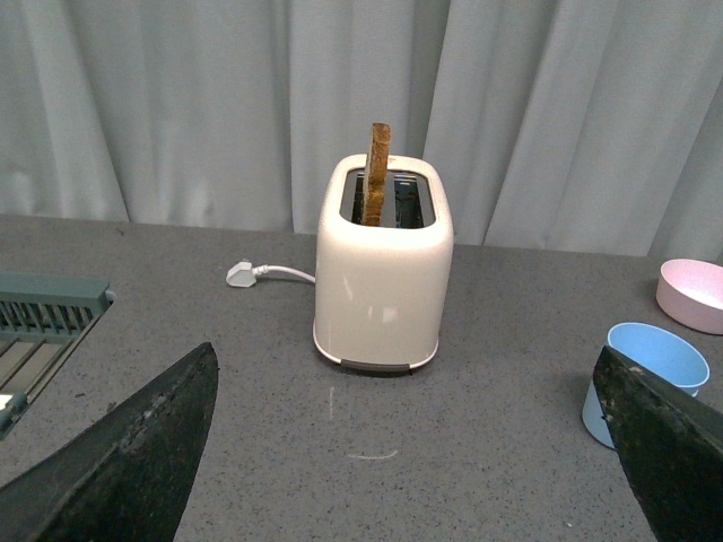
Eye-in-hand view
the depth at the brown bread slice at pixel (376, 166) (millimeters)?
The brown bread slice at pixel (376, 166) sits about 391 millimeters away.
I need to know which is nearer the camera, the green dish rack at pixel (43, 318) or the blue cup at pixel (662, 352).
The blue cup, by the look of it.
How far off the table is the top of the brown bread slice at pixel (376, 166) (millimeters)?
It reaches 235 millimeters.
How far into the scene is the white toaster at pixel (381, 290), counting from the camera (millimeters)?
It's roughly 409 millimeters from the lens.
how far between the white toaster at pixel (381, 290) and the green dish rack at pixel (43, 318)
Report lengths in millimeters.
471 millimeters
